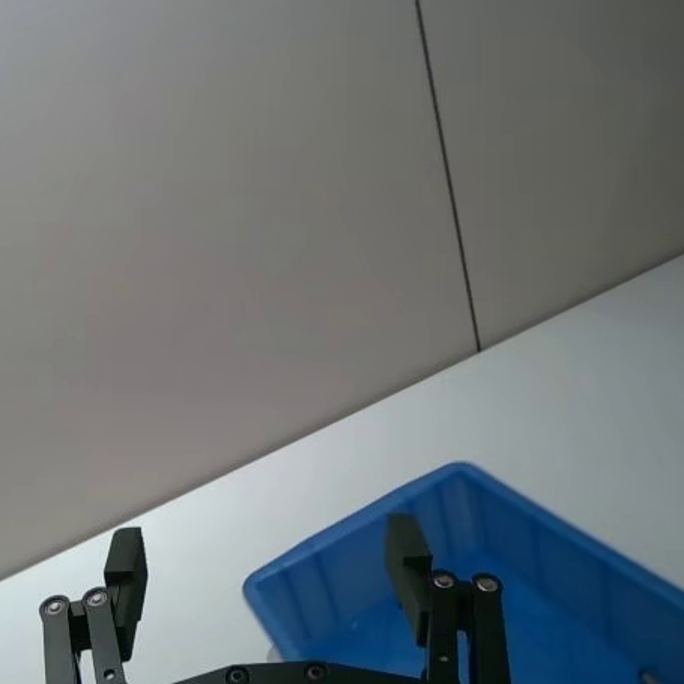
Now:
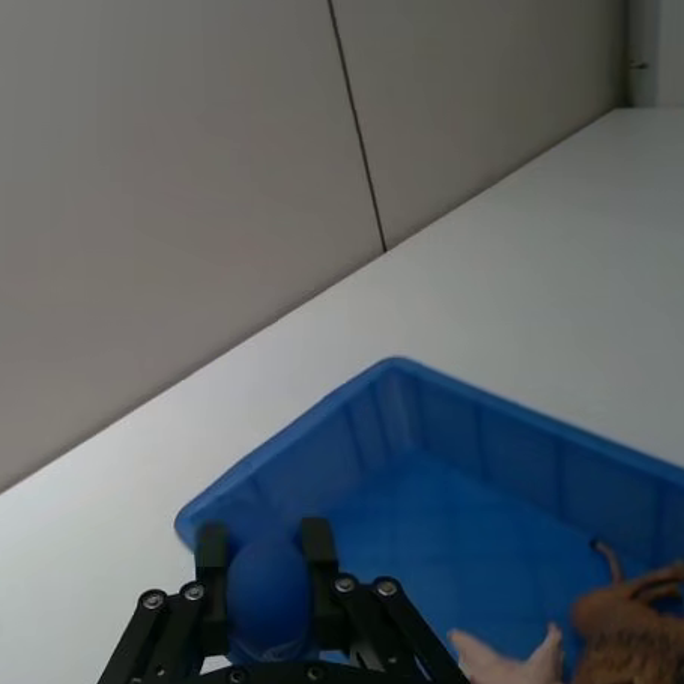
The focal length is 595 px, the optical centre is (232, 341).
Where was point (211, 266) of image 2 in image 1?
[308, 353]
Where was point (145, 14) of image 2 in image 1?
[270, 136]
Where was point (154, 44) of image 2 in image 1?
[275, 161]
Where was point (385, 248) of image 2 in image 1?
[479, 348]
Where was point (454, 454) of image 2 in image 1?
[513, 563]
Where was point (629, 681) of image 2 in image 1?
out of view
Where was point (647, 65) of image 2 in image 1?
out of view
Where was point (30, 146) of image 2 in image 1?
[162, 241]
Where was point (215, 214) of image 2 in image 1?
[316, 306]
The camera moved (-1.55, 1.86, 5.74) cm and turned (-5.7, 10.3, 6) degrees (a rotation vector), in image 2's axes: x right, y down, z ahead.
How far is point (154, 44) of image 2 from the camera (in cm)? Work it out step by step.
Match in image 1: (275, 161)
Lens distortion: small
With the camera's turn undone = (275, 161) rotated by (5.7, -10.3, -6) degrees = (144, 95)
Shift in y = 95 - 44 = 51 px
Pixels from centre = 95 - 341 = -246 px
Depth = (focal length * move down - pixels from centre * move ahead) / shift = (595 * 1.86 - (-246) * 5.74) / 51 = (1106.7 - (-1412.04)) / 51 = 2518.74 / 51 = 49.4 cm
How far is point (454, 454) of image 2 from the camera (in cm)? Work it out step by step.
Match in image 1: (513, 563)
Lens distortion: small
With the camera's turn undone = (513, 563) rotated by (5.7, -10.3, -6) degrees = (402, 464)
Shift in x = 402 - 454 = -52 px
Pixels from centre = 402 - 232 = 170 px
Depth = (focal length * move right - pixels from centre * move ahead) / shift = (595 * (-1.55) - 170 * 5.74) / (-52) = (-922.25 - 975.8) / (-52) = -1898.05 / (-52) = 36.5 cm
